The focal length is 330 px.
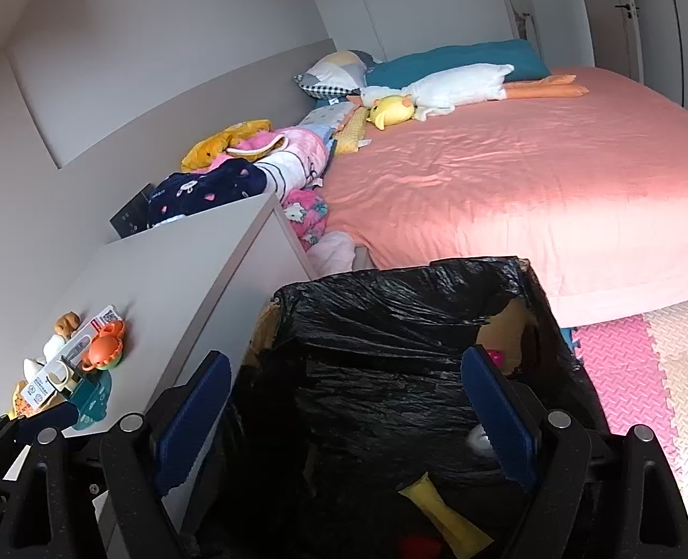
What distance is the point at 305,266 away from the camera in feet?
1.717

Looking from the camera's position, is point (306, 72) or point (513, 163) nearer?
point (513, 163)

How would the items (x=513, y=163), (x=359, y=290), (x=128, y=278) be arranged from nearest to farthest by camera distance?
1. (x=359, y=290)
2. (x=128, y=278)
3. (x=513, y=163)

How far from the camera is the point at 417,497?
0.341 meters

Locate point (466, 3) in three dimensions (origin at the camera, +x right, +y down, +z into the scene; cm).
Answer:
(100.8, -225.1, 188.9)

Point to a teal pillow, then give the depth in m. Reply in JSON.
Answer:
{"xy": [454, 57], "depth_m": 1.403}

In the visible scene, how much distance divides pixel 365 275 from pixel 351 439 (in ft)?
0.774

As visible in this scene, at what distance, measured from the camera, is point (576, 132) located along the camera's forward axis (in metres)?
0.837

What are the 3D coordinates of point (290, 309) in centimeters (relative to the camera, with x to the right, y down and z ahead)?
(-6.8, 3.8, 42.1)

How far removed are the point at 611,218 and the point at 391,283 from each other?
0.665 meters

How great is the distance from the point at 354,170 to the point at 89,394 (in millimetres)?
1019

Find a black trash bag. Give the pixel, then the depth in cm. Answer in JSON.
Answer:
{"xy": [400, 333], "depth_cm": 41.7}

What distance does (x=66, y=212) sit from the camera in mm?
531

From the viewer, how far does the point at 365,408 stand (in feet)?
1.455

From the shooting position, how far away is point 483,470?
1.131ft

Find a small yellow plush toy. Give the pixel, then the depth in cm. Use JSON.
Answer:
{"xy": [391, 109], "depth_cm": 130.0}

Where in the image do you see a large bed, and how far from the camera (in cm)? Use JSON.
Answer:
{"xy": [551, 181], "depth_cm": 71.6}

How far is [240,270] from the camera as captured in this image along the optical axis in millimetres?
372

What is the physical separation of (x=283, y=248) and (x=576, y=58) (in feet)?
13.896

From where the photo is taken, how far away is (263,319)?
0.399 m

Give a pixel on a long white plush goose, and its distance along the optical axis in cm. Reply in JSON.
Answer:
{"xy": [454, 89], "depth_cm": 125.5}

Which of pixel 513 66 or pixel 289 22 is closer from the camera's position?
pixel 513 66
